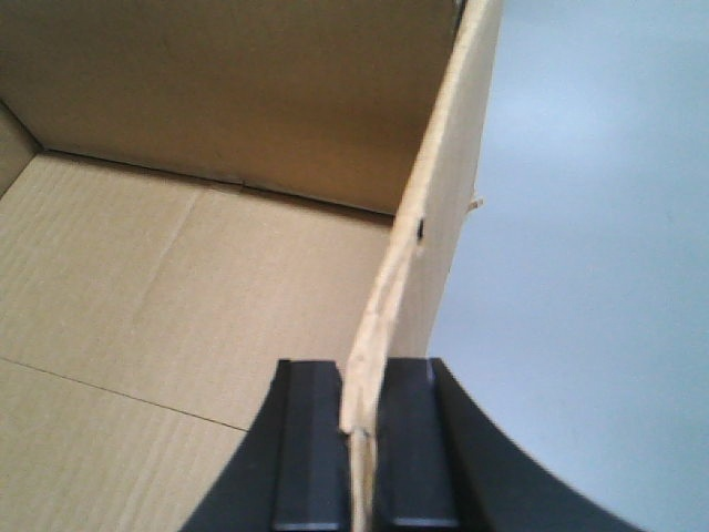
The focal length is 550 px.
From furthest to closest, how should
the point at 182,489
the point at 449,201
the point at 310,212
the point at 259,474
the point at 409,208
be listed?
the point at 310,212 > the point at 182,489 > the point at 449,201 > the point at 409,208 > the point at 259,474

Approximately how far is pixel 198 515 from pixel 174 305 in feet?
0.881

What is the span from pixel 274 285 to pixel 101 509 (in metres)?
0.140

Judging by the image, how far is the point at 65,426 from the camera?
0.290 meters

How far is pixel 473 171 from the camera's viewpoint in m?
0.322

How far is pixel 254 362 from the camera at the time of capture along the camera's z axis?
29.9 centimetres

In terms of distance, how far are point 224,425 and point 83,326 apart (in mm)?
107

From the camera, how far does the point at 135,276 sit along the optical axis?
33.4 cm

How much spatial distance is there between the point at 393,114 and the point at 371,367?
0.189 meters

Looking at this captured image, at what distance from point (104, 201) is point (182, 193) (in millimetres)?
53

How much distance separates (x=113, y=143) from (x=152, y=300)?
0.111 metres

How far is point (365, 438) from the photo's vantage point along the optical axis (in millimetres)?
89

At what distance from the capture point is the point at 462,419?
8.6 cm

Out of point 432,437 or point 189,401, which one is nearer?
point 432,437

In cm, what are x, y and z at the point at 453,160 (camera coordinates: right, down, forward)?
(2.9, -2.6, 16.2)

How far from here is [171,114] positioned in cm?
33.0

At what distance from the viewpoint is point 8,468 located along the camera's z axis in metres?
0.282

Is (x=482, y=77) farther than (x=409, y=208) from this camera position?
Yes

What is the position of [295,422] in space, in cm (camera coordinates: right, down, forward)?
(-1.0, 2.8, 8.9)

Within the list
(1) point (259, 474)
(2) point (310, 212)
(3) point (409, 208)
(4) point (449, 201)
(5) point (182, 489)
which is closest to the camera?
(1) point (259, 474)

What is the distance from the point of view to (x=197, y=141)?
346 millimetres

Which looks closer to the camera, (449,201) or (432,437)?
(432,437)

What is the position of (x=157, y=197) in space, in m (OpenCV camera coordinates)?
(-0.129, -0.033, 0.362)
